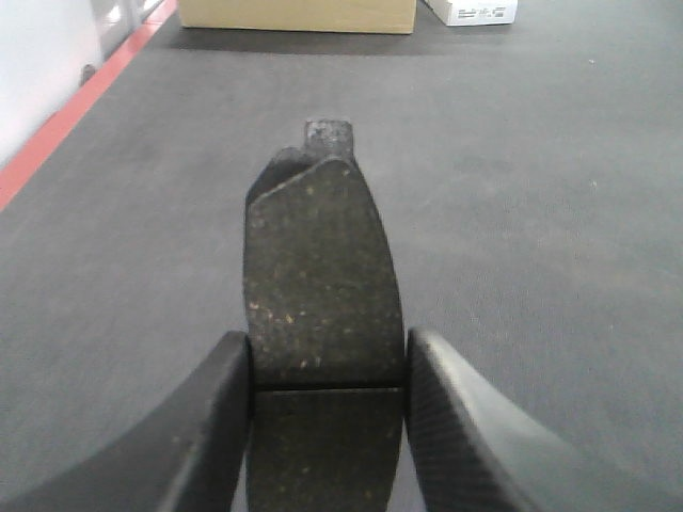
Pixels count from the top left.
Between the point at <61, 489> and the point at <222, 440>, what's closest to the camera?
The point at <61, 489>
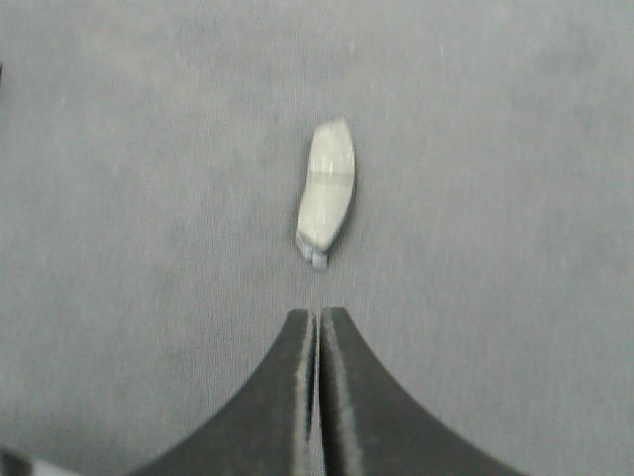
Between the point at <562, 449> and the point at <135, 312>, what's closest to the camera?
The point at <562, 449>
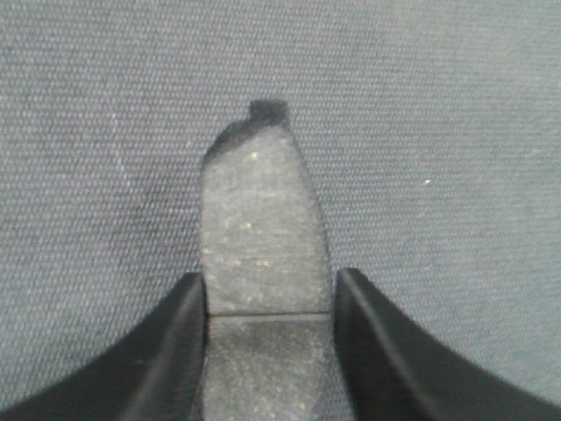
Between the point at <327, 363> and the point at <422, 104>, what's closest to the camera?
The point at <327, 363>
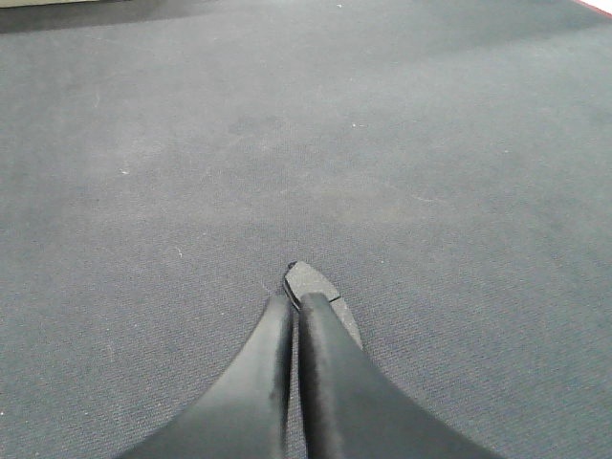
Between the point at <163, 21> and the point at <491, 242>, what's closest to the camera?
The point at <491, 242>
